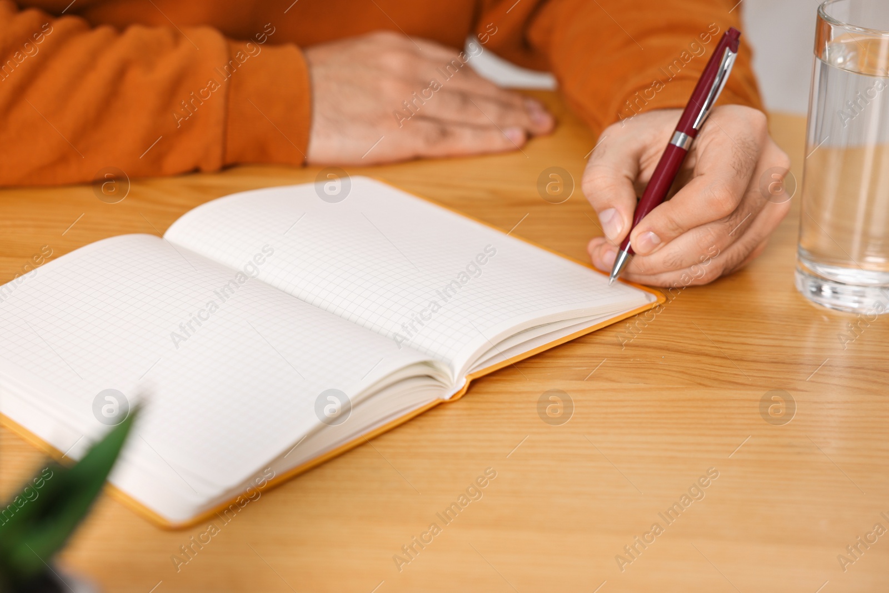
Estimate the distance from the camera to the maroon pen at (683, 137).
0.541m
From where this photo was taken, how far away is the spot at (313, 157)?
0.683m
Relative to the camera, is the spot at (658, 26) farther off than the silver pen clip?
yes
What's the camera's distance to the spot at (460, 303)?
0.488m
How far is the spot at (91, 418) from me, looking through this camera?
0.427m
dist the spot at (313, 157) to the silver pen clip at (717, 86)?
0.250m
